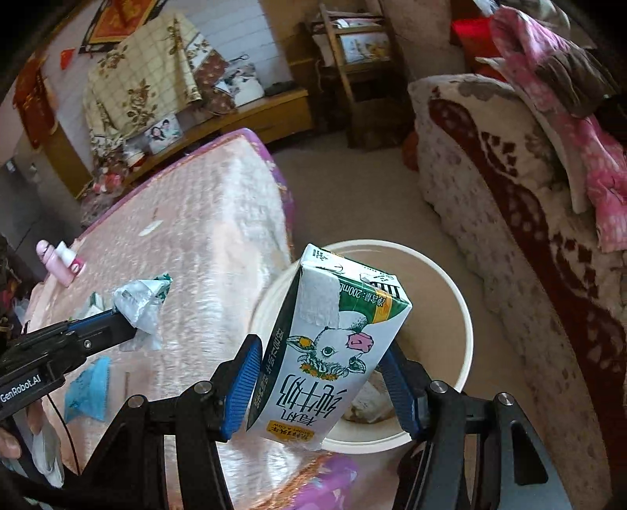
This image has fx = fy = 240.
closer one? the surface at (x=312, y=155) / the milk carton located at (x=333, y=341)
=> The milk carton located at (x=333, y=341)
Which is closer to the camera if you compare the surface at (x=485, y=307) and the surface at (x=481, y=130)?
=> The surface at (x=481, y=130)
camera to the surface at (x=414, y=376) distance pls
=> 0.083m
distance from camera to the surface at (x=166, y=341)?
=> 0.211m
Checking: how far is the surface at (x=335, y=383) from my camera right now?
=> 0.103m
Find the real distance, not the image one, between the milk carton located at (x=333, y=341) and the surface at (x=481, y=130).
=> 0.520m
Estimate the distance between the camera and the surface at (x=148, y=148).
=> 1.212m
